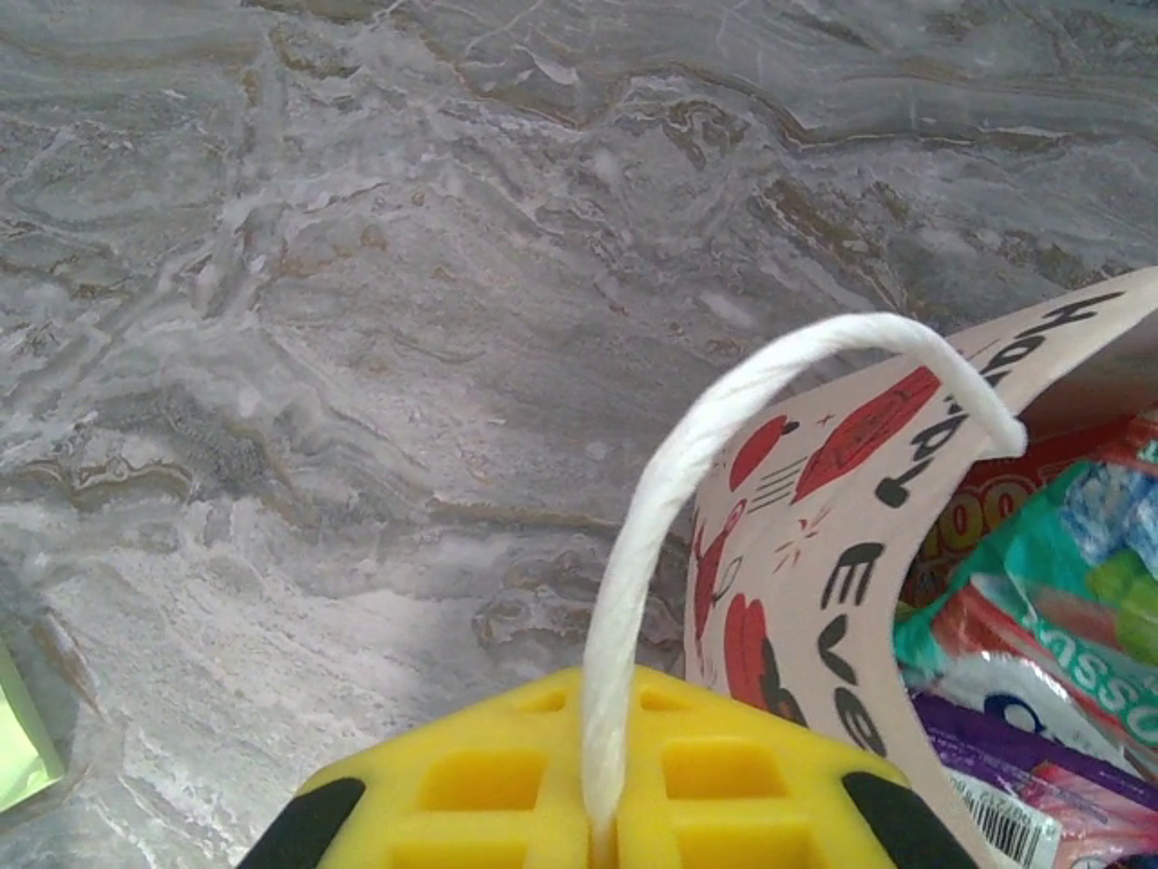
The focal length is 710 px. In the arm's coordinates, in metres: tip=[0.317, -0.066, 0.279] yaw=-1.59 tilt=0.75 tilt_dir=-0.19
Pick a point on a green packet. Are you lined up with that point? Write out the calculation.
Green packet: pixel (29, 761)
Where the gripper would land, going straight down: (512, 659)
Gap right in the picture: about -0.201 m
Gap up in the picture: about -0.042 m
Picture right, in the arm's axes = (cos(yaw), sin(yaw)) = (cos(-1.59), sin(-1.59)) = (-0.019, -1.000)
Picture up, in the arm's axes = (-sin(yaw), cos(yaw)) = (1.000, -0.019)
Move = gap right * picture right + gap up * picture up = -0.201 * (-0.019, -1.000) + (-0.042) * (1.000, -0.019) = (-0.038, 0.202) m
New position = tip + move = (0.317, -0.066) + (-0.038, 0.202) = (0.279, 0.136) m
Distance to move = sqrt((-0.038)^2 + 0.202^2) = 0.206 m
Lined up (within 0.02 m)? 0.206 >= 0.02, so no
